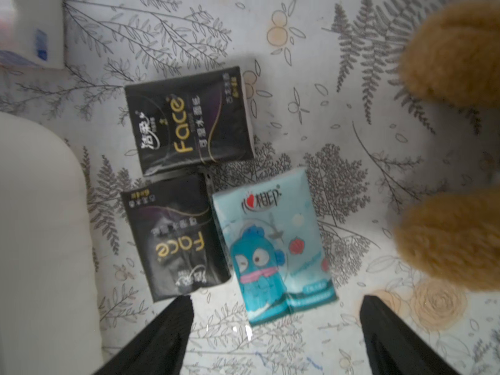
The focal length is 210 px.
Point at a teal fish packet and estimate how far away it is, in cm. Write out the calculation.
Pixel: (265, 212)
Endpoints: (258, 183), (296, 311)
Apparent size = sqrt((296 - 258)**2 + (311 - 183)**2) = 134 px
True size ~ 7.3 cm
Distance = focal length * true size / apparent size = 210 * 7.3 / 134 = 11.4 cm
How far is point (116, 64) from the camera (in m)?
0.132
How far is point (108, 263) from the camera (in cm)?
14.1
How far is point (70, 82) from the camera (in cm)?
13.2
